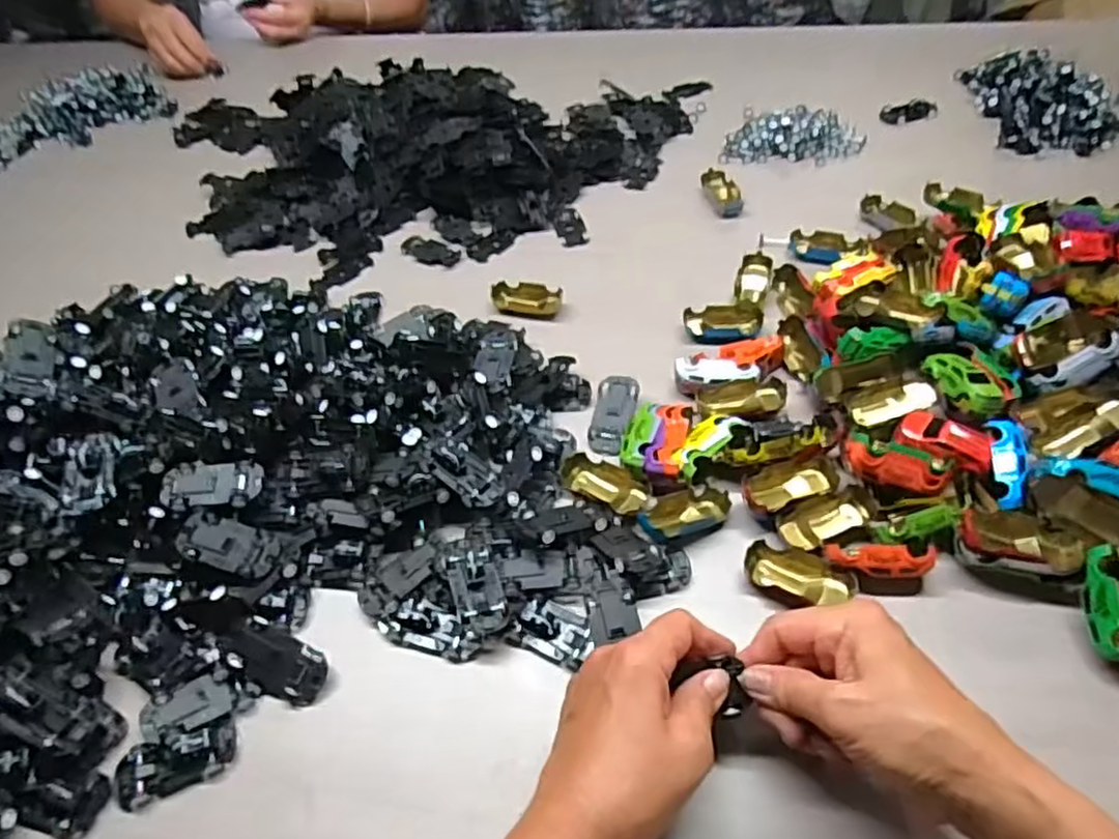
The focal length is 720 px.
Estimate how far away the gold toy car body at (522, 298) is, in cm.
64.2
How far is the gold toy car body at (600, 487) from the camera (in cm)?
49.8
